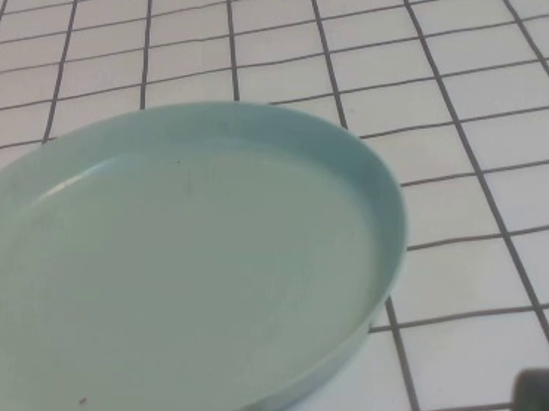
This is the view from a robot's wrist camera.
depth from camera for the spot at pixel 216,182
The depth of the spot at pixel 216,182 is 41.2 cm.
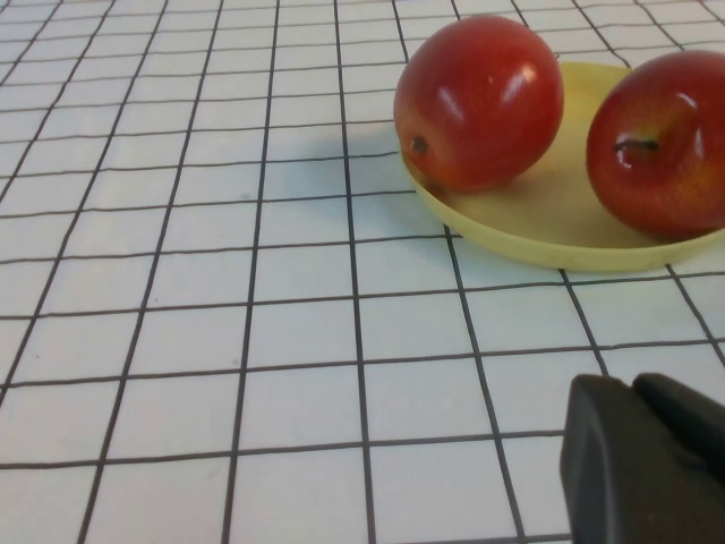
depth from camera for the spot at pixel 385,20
The depth of the spot at pixel 385,20 is 54.2 cm.
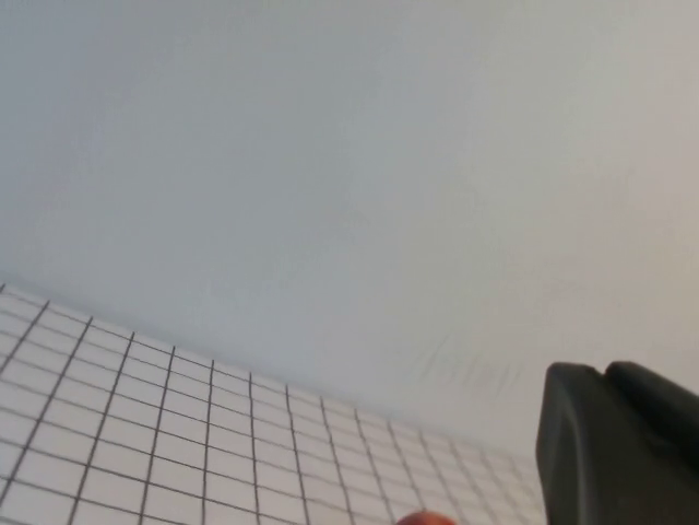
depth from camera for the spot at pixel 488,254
The depth of the spot at pixel 488,254 is 82.5 cm.
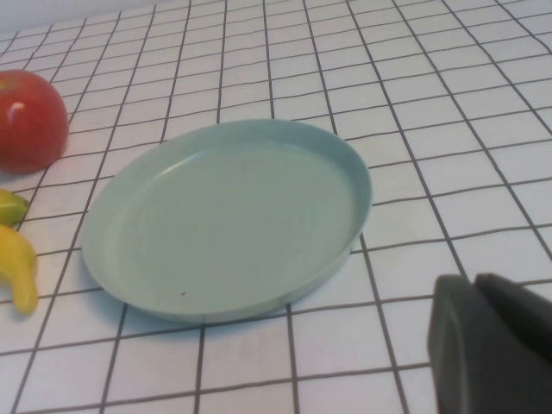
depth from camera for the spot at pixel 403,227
The depth of the spot at pixel 403,227 is 34.5 cm.
